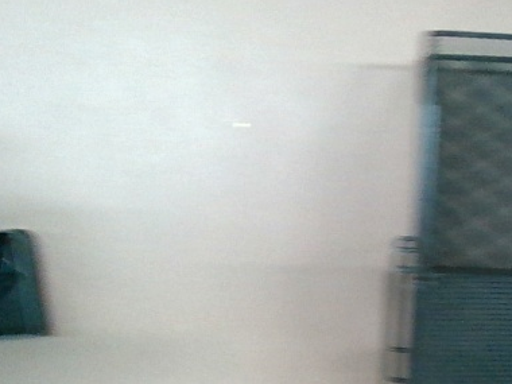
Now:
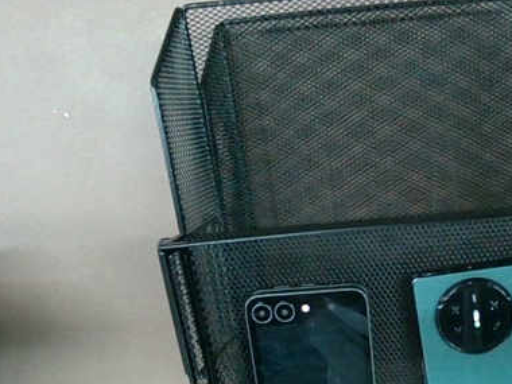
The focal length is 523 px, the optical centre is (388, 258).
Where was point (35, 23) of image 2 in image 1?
[232, 31]
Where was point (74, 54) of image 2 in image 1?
[265, 66]
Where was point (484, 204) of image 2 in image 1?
out of view
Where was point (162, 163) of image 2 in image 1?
[331, 188]
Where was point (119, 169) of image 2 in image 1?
[284, 188]
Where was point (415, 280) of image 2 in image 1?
out of view
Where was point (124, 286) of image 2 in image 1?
[261, 313]
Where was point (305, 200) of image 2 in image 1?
[474, 244]
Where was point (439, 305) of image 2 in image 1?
out of view
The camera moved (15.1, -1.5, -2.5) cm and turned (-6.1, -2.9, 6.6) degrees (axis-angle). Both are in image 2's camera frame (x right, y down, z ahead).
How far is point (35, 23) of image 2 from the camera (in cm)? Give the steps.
Match in image 1: (232, 31)
Lens distortion: small
Corrected for the turn = (232, 31) rotated by (6.1, 2.9, -6.6) degrees = (224, -15)
Parallax in x = 224 - 35 = 189 px
Pixels from centre = 224 - 388 = -164 px
Depth = (focal length * move right - pixels from centre * move ahead) / parallax = (523 * 15.1 - (-164) * (-2.5)) / 189 = (7897.3 - 410) / 189 = 7487.3 / 189 = 39.6 cm
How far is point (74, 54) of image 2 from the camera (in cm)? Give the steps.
Match in image 1: (265, 66)
Lens distortion: small
Corrected for the turn = (265, 66) rotated by (6.1, 2.9, -6.6) degrees = (263, 18)
Parallax in x = 263 - 74 = 189 px
Pixels from centre = 263 - 388 = -125 px
Depth = (focal length * move right - pixels from centre * move ahead) / parallax = (523 * 15.1 - (-125) * (-2.5)) / 189 = (7897.3 - 312.5) / 189 = 7584.8 / 189 = 40.1 cm
